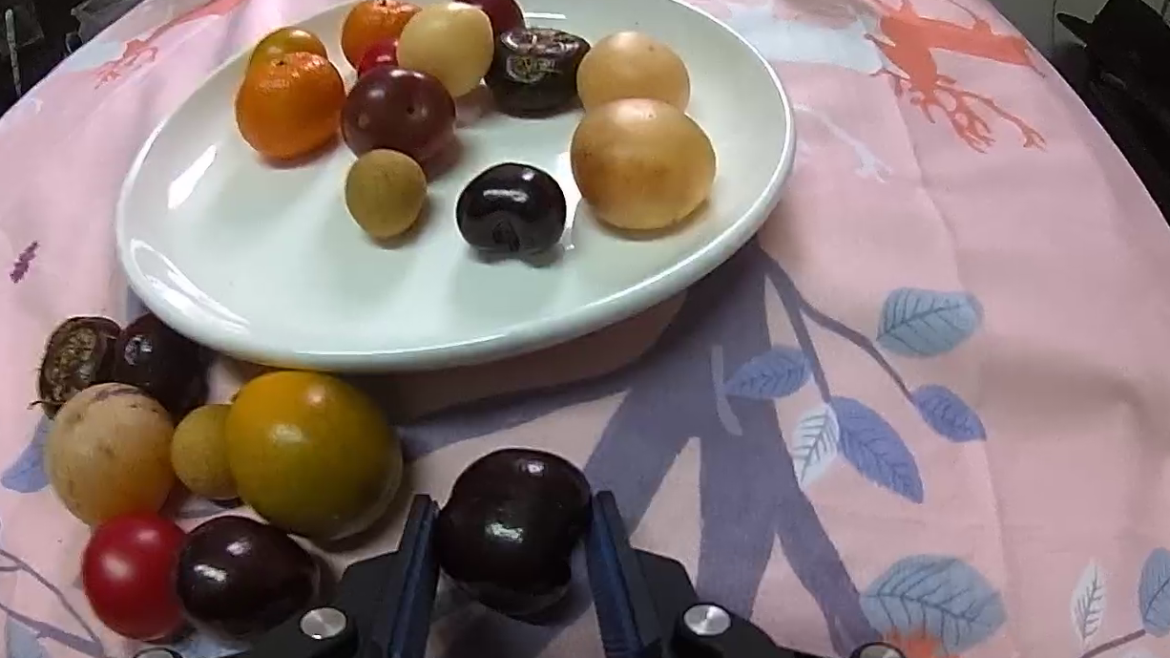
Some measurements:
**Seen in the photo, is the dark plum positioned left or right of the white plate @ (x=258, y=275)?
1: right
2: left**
1: right

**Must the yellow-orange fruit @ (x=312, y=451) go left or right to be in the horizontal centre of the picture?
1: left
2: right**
2: right

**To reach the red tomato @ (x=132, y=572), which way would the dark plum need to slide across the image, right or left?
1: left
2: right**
1: left

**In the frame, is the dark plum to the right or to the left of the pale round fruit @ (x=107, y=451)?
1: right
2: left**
1: right

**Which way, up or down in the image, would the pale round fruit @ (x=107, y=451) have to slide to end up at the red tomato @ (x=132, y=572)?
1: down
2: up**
1: down

